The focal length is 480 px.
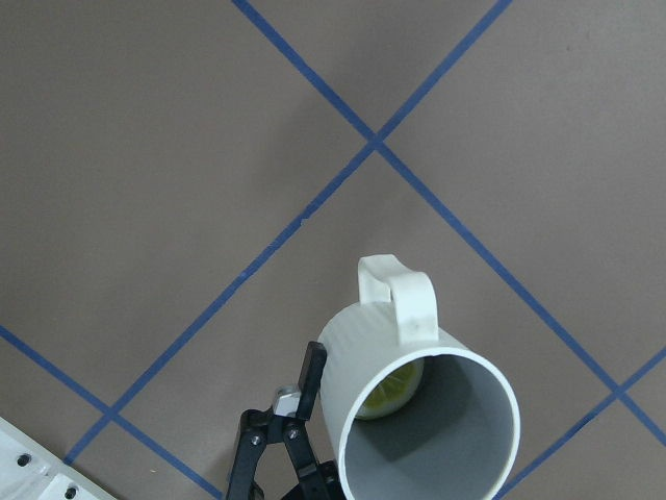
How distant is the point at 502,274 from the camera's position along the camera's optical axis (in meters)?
0.504

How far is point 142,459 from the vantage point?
0.531 meters

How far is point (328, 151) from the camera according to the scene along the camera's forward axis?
0.466m

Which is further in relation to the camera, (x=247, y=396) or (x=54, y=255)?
(x=247, y=396)

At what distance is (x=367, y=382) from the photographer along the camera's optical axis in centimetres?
24.7

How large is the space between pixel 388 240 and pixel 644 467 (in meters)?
0.419

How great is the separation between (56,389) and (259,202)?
292 mm

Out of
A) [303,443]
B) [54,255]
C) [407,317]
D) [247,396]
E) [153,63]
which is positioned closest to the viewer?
[407,317]

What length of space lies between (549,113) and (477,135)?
7.3 centimetres

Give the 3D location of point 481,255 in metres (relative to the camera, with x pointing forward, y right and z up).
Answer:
(0.498, 0.152, -0.003)

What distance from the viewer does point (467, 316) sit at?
0.513 m

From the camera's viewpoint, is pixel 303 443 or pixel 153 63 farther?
pixel 153 63

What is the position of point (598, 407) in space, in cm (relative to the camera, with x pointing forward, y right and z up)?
(54.7, 30.1, -17.6)

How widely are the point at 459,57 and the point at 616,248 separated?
256 millimetres

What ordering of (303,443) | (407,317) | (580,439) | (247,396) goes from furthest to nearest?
1. (580,439)
2. (247,396)
3. (303,443)
4. (407,317)

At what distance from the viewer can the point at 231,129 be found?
0.456 m

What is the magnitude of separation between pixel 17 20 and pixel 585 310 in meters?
0.619

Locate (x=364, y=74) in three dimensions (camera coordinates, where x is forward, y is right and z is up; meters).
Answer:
(0.451, 0.029, 0.166)

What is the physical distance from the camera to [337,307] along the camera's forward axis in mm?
504

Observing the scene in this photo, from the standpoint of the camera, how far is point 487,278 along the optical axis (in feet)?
1.654

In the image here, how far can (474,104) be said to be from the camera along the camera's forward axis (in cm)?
46.3

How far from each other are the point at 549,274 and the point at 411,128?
0.212m
